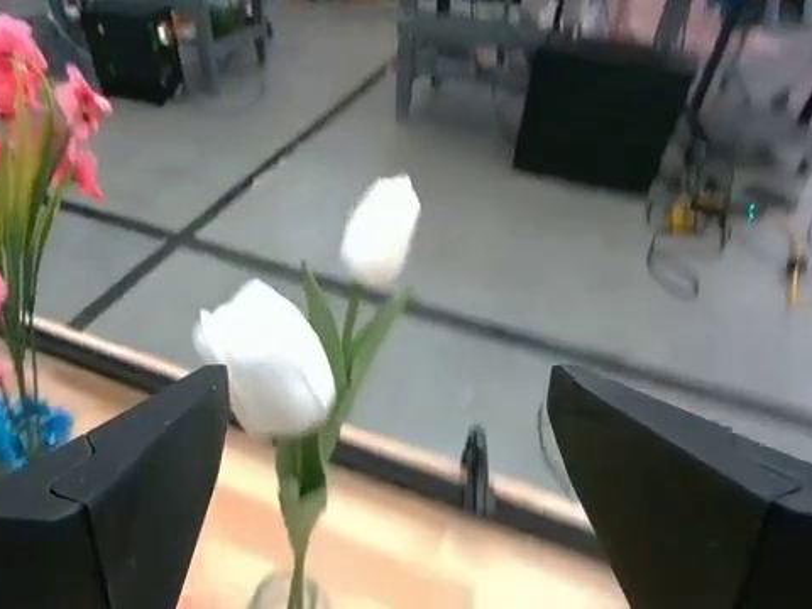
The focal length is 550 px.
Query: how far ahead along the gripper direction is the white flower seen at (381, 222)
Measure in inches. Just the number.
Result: 4.7
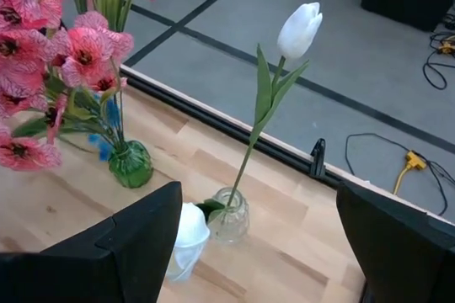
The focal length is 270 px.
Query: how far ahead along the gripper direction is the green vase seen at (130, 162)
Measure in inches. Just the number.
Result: 12.0
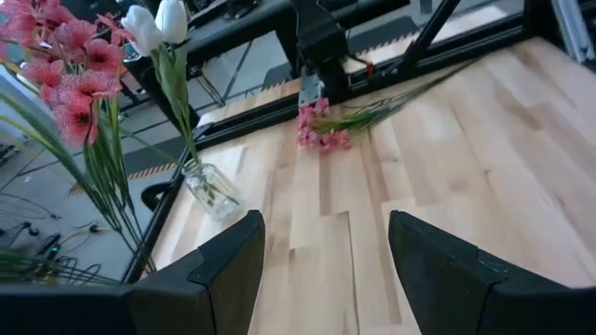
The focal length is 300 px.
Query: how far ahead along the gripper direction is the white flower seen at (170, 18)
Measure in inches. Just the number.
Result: 10.5
